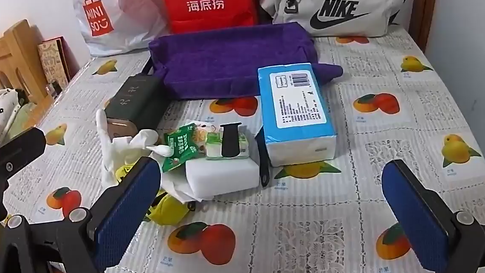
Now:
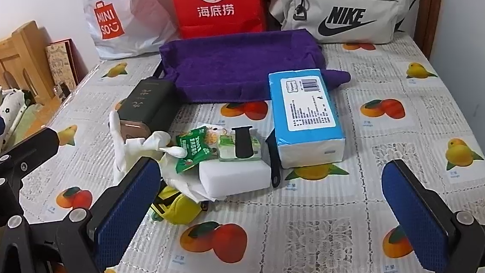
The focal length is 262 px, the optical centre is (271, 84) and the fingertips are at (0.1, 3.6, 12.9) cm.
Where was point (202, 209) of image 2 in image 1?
[189, 209]
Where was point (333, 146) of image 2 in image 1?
[324, 144]
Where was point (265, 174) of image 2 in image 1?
[254, 173]
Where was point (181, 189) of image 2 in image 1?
[168, 189]
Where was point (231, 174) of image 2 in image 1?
[218, 173]
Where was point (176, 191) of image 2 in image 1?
[163, 191]
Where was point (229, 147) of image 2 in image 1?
[216, 145]
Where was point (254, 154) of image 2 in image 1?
[241, 152]
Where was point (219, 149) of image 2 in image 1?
[206, 148]
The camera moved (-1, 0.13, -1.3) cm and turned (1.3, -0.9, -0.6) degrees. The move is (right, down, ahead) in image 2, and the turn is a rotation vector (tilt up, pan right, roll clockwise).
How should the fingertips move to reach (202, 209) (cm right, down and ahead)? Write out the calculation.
Match in image 1: (189, 209)
Lens distortion: too large to triangulate
Depth ≈ 29.6 cm
Right of the camera ≈ -8.7 cm
Down from the camera ≈ 15.7 cm
Offset = (right, down, depth) − fingertips = (-8.7, 15.7, 29.6) − (0.1, 3.6, 12.9) = (-8.8, 12.1, 16.7) cm
Between the fingers? no
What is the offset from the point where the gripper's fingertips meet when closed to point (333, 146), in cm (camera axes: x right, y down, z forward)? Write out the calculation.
Match in image 1: (324, 144)
Lens distortion: small
With the camera's turn undone = (324, 144) rotated by (-1.3, 0.9, 0.6) degrees = (328, 151)
Shift in x = 328 − 333 = -5 px, too small to triangulate
Depth ≈ 33.3 cm
Right of the camera ≈ 8.2 cm
Down from the camera ≈ 8.2 cm
Offset = (right, down, depth) − fingertips = (8.2, 8.2, 33.3) − (0.1, 3.6, 12.9) = (8.1, 4.6, 20.4) cm
Between the fingers? no
